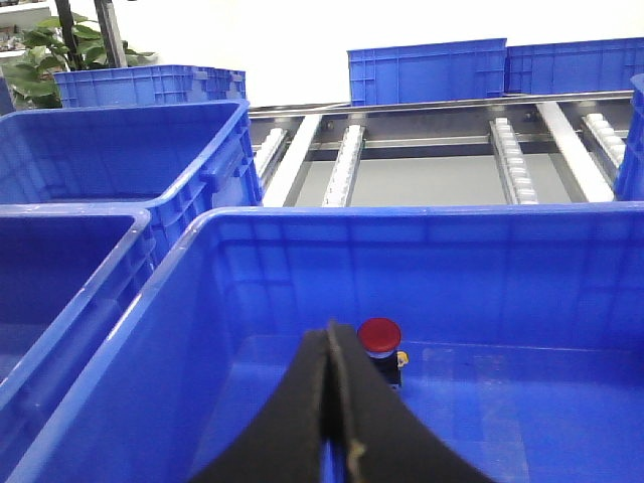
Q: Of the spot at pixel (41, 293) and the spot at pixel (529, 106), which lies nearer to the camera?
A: spot at pixel (41, 293)
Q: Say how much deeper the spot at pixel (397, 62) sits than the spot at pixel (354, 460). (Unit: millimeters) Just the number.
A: 1324
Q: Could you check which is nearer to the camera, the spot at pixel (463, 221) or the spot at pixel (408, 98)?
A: spot at pixel (463, 221)
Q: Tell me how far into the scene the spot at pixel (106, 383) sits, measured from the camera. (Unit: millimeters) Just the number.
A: 318
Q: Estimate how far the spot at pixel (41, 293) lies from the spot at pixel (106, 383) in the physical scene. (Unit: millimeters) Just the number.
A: 310
